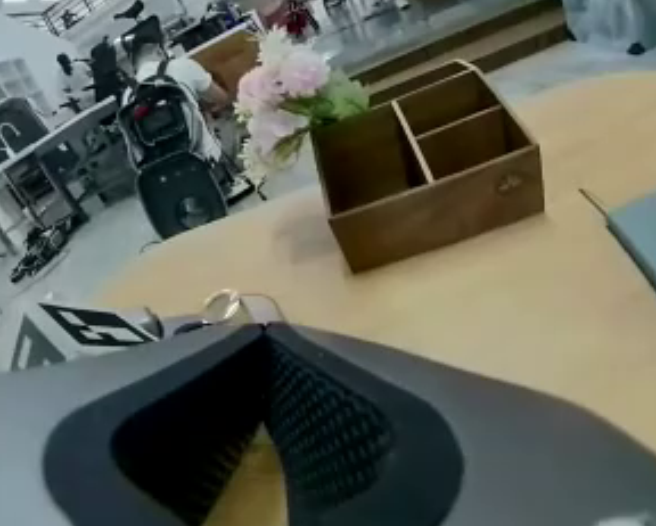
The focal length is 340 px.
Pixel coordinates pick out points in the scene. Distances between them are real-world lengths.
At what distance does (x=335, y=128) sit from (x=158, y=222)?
44.49 inches

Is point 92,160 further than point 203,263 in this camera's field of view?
Yes

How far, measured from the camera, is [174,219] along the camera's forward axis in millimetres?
1310

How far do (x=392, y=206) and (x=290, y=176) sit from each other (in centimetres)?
136.1

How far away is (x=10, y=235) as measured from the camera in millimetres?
2558

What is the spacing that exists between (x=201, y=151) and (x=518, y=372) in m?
1.321

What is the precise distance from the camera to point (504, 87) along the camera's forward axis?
55.07 inches

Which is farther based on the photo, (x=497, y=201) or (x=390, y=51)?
(x=390, y=51)

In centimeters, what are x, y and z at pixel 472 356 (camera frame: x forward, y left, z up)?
(24.2, -9.8, -6.6)

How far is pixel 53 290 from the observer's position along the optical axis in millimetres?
1649

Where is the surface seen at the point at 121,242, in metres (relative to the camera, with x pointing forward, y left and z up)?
(1.810, 1.188, 0.067)

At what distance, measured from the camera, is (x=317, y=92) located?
31.2 centimetres

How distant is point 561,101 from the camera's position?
0.389 meters

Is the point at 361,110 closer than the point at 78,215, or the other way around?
the point at 361,110

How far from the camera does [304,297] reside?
343 mm

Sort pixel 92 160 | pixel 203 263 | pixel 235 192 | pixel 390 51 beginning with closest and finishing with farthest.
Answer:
pixel 203 263 < pixel 235 192 < pixel 390 51 < pixel 92 160

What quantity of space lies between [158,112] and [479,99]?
128.7 centimetres

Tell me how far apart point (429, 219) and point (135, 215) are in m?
2.221

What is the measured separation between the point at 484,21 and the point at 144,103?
191.2 centimetres

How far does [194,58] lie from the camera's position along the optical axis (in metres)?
1.648

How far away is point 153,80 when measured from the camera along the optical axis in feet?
3.740

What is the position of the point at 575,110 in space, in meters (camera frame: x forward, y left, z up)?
(0.366, -0.316, 0.165)

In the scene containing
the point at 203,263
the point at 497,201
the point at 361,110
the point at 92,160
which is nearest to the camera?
the point at 497,201
